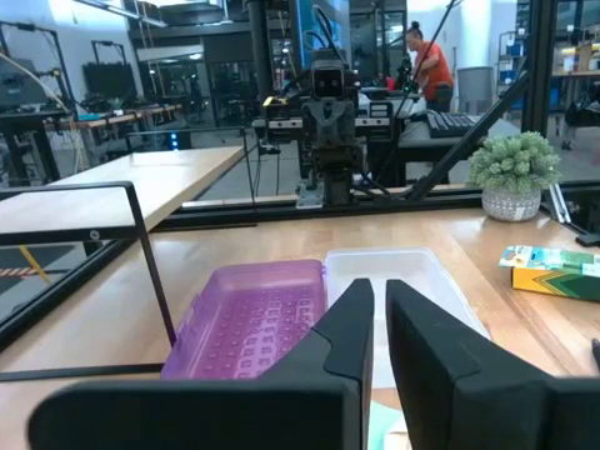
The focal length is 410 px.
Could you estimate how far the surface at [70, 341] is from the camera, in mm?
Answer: It's about 451 mm away.
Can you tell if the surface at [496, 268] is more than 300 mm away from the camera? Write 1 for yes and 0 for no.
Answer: 1
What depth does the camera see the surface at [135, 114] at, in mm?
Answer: Estimated at 4173 mm.
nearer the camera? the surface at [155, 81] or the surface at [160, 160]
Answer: The surface at [160, 160] is nearer the lens.
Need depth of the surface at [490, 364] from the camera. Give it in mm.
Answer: Estimated at 59 mm.
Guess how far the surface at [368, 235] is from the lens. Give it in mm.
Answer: 649 mm.
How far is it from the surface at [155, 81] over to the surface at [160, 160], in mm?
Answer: I get 4158 mm.
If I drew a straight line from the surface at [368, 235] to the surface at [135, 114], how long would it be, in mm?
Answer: Around 4072 mm.
